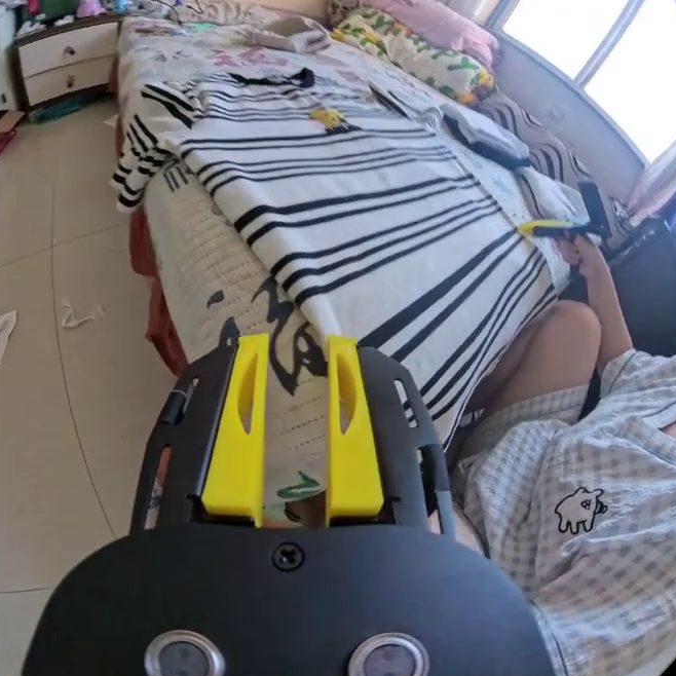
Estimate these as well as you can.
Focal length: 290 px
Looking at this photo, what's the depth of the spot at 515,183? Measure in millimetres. about 743 millimetres
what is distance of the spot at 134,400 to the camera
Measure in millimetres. about 541 millimetres
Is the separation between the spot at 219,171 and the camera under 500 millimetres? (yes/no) yes
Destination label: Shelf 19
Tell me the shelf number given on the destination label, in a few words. Shelf 19
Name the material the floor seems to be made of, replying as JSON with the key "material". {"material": "tile"}
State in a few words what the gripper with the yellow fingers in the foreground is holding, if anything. Nothing clearly held; jaws look open
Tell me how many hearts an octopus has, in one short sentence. An octopus has three hearts.
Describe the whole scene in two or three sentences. A white garment with black stripes is spread out on a bed with patterned bedding, with pillows near a bright window. A black gripper with yellow fingers fills the foreground, and a person in a checked outfit sits at the right. A small set of drawers stands on the light floor at the upper left.
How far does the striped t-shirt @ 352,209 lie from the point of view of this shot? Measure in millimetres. about 316 millimetres
